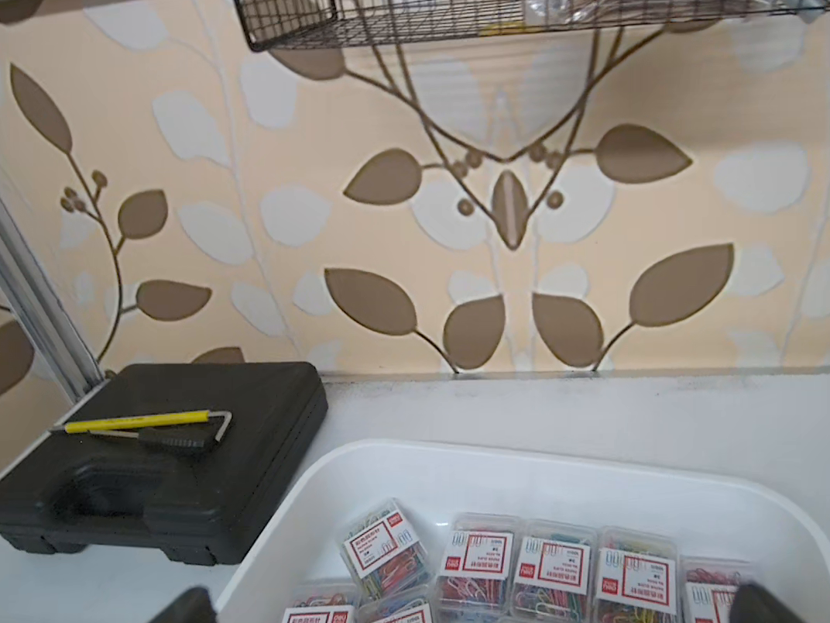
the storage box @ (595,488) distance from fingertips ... 301 mm
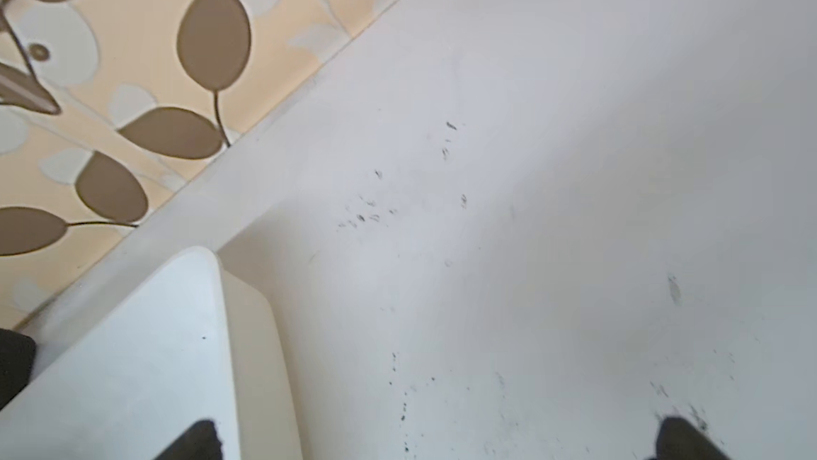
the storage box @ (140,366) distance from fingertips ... 373 mm
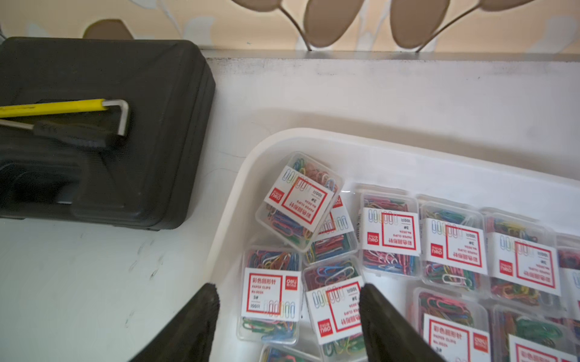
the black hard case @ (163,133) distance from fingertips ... 167 mm
